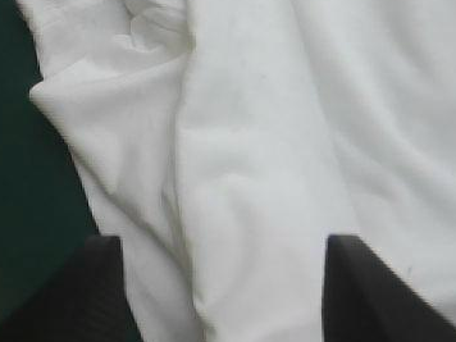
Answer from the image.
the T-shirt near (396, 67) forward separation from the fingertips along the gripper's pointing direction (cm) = 20.5
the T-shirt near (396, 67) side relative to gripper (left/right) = right
